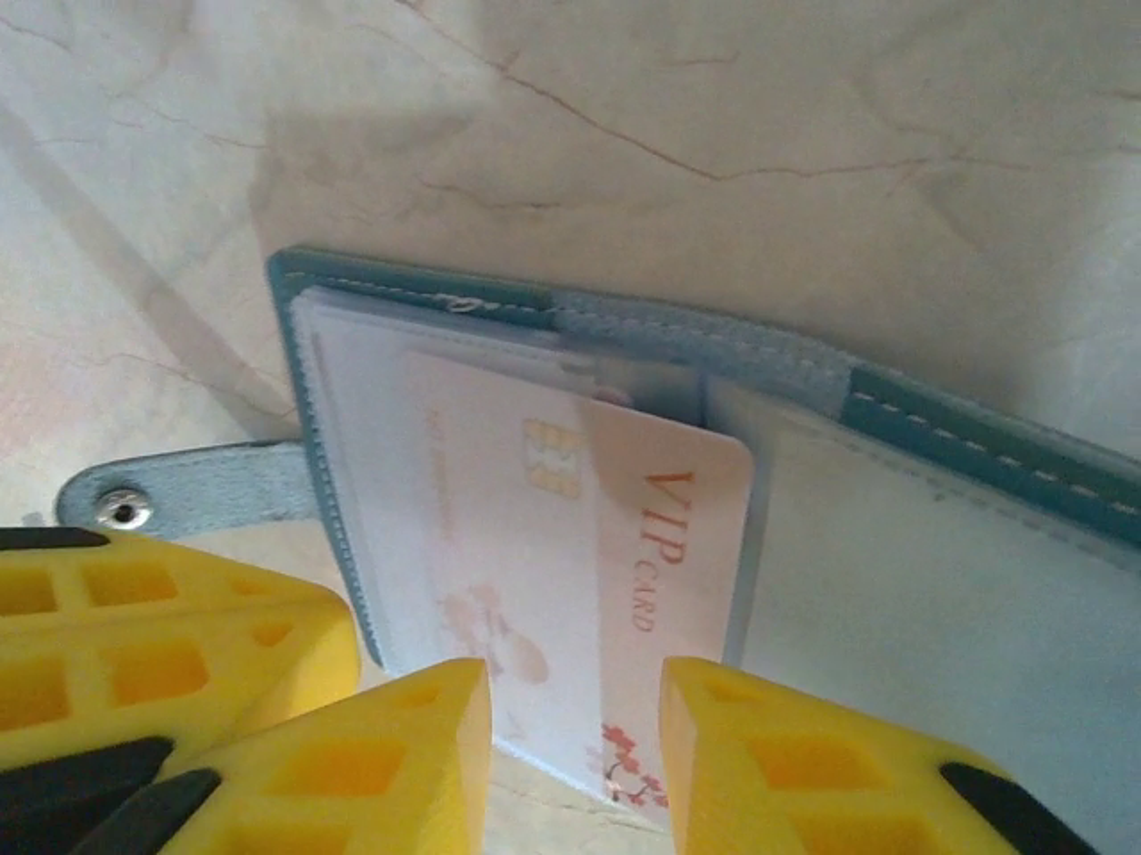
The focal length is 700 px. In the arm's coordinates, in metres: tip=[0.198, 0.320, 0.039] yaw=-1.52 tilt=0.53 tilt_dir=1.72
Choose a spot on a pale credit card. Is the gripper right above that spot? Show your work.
Pale credit card: at (589, 517)
Going straight down, the gripper lands at: (628, 615)
Gap right in the image ≈ -0.006 m
Gap up in the image ≈ 0.016 m
Image right, in the arm's axes = (cos(yaw), sin(yaw)) = (cos(-1.52), sin(-1.52)) = (0.051, -0.999)
Image up, in the arm's axes = (-sin(yaw), cos(yaw)) = (0.999, 0.051)
Move = gap right × image right + gap up × image up = -0.006 × (0.051, -0.999) + 0.016 × (0.999, 0.051) = (0.016, 0.007) m
Target = tip + move = (0.198, 0.320) + (0.016, 0.007) = (0.214, 0.327) m
Length of the move = √(0.016² + 0.007²) = 0.017 m
Lined up (within 0.02 m)? 0.017 < 0.02, so yes
